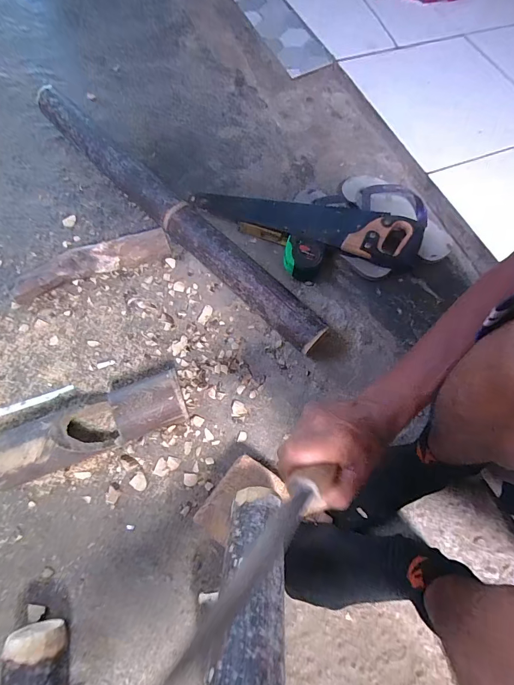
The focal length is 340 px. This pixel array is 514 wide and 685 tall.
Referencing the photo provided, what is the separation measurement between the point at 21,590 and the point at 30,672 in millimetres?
107

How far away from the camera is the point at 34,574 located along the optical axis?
45.5cm

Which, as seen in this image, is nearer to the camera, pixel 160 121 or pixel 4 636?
pixel 4 636

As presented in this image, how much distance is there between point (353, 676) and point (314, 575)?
0.17 metres

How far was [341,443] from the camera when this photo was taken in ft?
1.01

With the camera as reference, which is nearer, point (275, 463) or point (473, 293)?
point (473, 293)

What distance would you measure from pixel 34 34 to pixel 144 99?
0.34 metres

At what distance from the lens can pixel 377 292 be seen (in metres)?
0.65

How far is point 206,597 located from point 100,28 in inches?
49.87

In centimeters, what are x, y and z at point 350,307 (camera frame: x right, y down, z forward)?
(17.6, -6.5, 64.1)

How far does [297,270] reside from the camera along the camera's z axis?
0.65 m

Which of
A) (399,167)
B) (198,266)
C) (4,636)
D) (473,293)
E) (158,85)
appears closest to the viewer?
(473,293)

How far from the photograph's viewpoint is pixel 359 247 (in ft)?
2.12

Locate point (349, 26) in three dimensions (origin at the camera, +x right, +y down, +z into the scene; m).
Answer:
(0.231, -0.789, 0.848)

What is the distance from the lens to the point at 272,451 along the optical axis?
540mm

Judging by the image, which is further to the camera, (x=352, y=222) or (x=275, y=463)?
(x=352, y=222)

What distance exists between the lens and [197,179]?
73.3 centimetres

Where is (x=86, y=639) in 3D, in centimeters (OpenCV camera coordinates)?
(-21.7, 37.9, 43.4)

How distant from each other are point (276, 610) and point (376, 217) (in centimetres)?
65.3

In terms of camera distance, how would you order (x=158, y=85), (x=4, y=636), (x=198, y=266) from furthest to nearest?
(x=158, y=85), (x=198, y=266), (x=4, y=636)

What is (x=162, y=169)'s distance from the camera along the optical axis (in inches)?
28.53

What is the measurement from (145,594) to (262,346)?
0.40 meters

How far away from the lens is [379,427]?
332 mm
